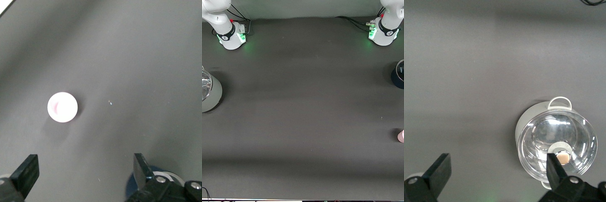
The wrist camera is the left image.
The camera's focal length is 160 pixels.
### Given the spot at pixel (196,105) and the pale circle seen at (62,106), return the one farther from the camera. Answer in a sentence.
Of the spot at pixel (196,105) and the pale circle seen at (62,106), the more distant from the viewpoint is the spot at pixel (196,105).

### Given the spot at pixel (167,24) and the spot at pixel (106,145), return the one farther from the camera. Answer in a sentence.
Of the spot at pixel (167,24) and the spot at pixel (106,145), the more distant from the viewpoint is the spot at pixel (167,24).

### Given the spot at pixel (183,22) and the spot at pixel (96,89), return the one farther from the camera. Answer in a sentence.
Of the spot at pixel (183,22) and the spot at pixel (96,89), the more distant from the viewpoint is the spot at pixel (183,22).

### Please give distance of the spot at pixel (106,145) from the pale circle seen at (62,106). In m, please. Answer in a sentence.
The Euclidean distance from the spot at pixel (106,145) to the pale circle seen at (62,106) measures 0.184 meters.

